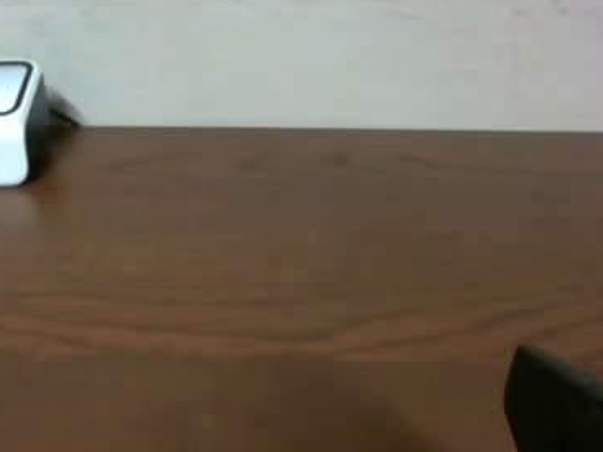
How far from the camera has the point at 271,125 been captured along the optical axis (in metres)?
0.604

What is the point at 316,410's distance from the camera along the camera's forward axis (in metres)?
0.297

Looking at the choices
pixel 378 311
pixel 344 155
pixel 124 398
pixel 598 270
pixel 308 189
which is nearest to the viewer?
pixel 124 398

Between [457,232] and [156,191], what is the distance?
0.263 metres

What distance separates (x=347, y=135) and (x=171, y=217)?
25.3 centimetres

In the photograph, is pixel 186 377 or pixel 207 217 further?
pixel 207 217

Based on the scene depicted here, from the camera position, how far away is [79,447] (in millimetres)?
261

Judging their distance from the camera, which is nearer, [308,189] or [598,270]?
[598,270]

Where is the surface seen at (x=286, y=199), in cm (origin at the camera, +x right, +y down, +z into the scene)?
(-1.5, -2.4, 48.5)

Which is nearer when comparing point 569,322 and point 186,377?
point 186,377

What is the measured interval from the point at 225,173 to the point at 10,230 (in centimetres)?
20.6

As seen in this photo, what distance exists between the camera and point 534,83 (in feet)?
2.002

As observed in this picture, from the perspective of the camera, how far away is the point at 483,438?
294mm

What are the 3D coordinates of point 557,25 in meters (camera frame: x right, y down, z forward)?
(0.258, -0.206, 0.578)

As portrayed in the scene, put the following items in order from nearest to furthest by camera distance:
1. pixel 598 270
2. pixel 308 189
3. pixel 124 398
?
pixel 124 398 < pixel 598 270 < pixel 308 189

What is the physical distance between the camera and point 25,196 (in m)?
0.458

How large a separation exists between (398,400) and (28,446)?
0.199m

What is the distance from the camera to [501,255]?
438mm

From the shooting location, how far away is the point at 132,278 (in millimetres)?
375

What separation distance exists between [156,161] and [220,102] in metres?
0.105

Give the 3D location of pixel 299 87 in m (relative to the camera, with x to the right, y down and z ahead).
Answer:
(-0.003, -0.151, 0.583)

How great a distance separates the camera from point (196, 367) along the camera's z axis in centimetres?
31.3

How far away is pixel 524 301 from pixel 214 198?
258 millimetres
